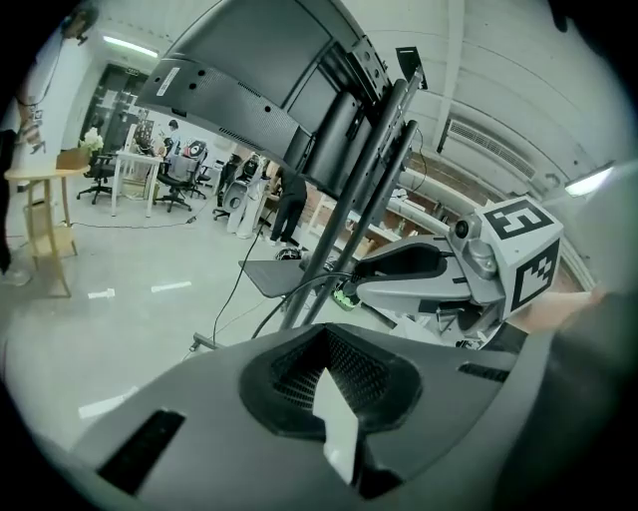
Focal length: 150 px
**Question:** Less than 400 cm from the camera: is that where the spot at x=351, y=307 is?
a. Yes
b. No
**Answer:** a

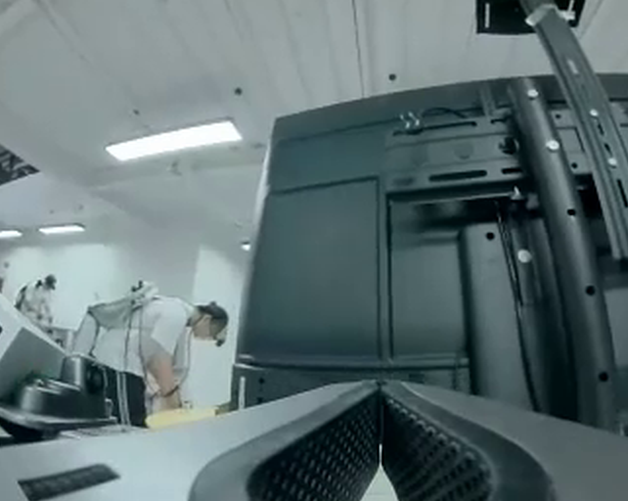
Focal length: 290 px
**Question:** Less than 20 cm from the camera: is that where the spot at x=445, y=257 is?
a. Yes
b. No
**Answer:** b

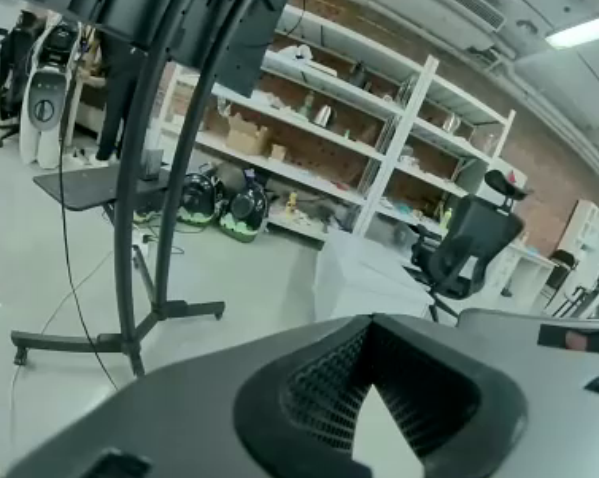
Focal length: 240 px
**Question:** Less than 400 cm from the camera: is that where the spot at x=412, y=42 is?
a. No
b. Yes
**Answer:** b

